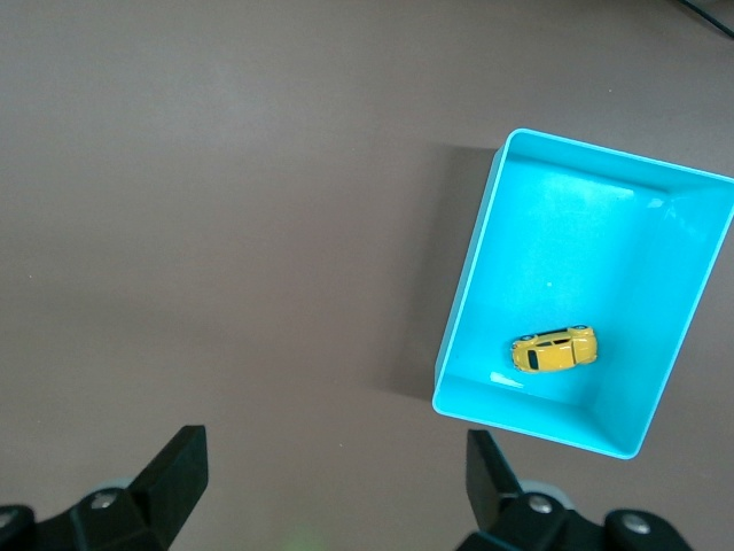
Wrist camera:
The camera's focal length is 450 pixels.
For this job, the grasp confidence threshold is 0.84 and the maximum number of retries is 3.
[request] Distance of the car located at (553, 350) from the lens, in mm? A rough figure will do.
[reply] 543
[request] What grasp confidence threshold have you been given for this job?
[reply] 0.84
[request] Any idea how far the car located at (553, 350) is from point (704, 33), in mm? A rough figure will do.
[reply] 402
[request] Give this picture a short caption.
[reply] Toy car in a blue bin
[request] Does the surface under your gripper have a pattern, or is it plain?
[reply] It is plain, with no printed pattern on it.
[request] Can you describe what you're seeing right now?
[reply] I see a small yellow toy car inside a bright blue rectangular bin on a plain grey-brown surface, with my two black gripper fingers at the bottom of the view.
